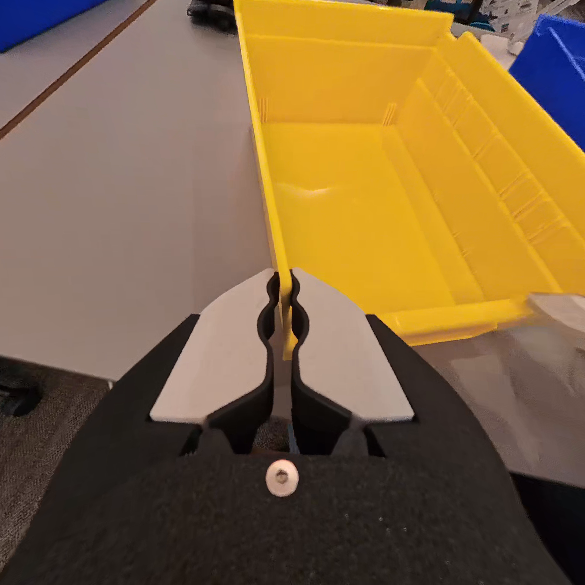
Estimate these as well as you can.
How much distance separates the camera from pixel (16,163) in millimeters? -> The camera is 243 mm from pixel (16,163).
What's the z-distance of pixel (6,424) from the camera in millimeters? -> That's 691 mm.
Is the distance from the camera to pixel (298,313) smaller than the distance from the camera to pixel (481,552)? Reply YES or NO. -> NO
Tell me whether pixel (210,24) is closer to the camera than pixel (236,324). Reply YES or NO. -> NO
Estimate the camera's range to pixel (16,200). Measure in millimeters. -> Roughly 226 mm.
What's the straight distance from pixel (6,424) over to pixel (481,552) in millimeters? -> I'd say 1066 mm.
